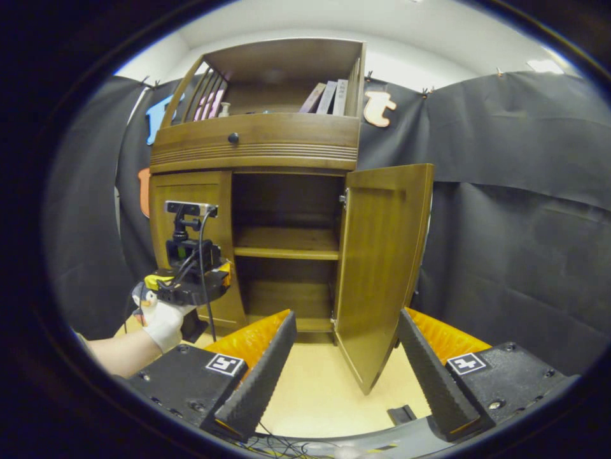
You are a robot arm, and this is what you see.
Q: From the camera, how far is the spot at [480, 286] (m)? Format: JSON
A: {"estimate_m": 0.570}
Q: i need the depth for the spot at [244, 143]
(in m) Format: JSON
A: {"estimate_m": 0.419}
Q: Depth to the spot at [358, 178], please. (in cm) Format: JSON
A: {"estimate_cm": 37.8}
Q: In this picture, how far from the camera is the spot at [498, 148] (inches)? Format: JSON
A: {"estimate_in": 18.4}
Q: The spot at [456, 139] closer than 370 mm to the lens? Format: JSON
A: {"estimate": false}
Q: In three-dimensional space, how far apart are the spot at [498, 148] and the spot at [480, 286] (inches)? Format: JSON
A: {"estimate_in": 26.5}
